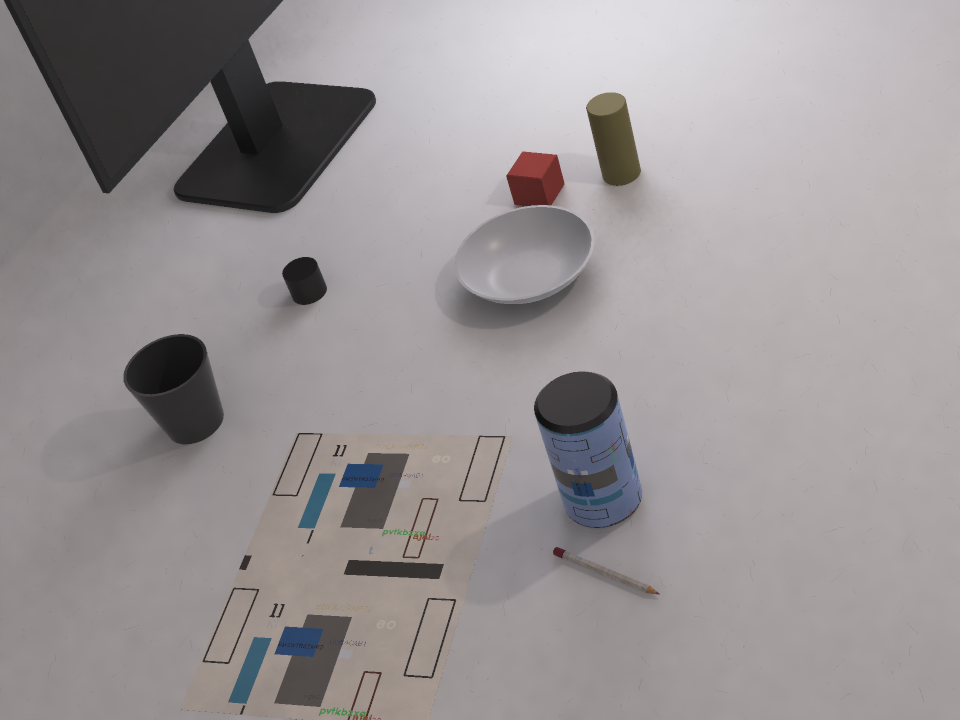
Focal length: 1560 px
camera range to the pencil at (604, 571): 1.22 m
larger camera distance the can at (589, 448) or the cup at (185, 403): the cup
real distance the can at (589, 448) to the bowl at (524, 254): 0.38 m
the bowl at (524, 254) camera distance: 1.53 m
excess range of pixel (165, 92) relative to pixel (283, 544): 0.26 m
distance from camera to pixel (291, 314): 1.56 m
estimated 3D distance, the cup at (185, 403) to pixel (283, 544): 0.17 m
